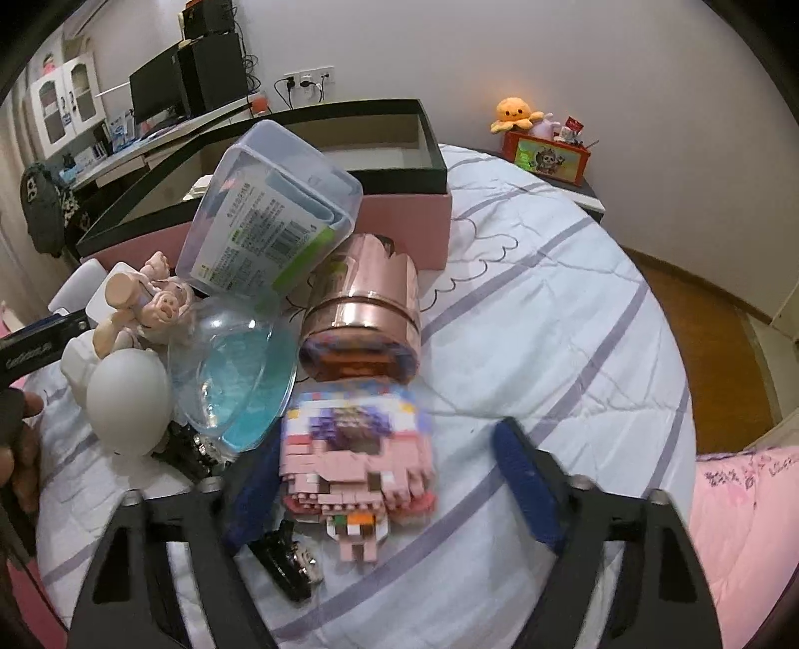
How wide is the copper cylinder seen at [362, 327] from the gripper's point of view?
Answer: 4.1 centimeters
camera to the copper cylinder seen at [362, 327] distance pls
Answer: 9.9 centimeters
